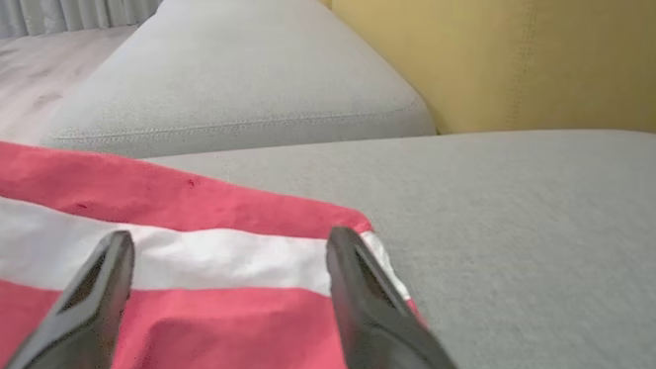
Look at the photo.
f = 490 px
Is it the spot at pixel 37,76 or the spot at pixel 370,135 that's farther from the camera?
the spot at pixel 37,76
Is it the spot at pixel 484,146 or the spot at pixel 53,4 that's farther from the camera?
the spot at pixel 53,4
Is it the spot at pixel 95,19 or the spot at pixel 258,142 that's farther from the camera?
the spot at pixel 95,19
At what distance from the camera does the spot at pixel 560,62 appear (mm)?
~596 mm
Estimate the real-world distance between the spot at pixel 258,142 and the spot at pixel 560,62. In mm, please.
~350 mm
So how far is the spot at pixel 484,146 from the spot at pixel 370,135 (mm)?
~227 mm
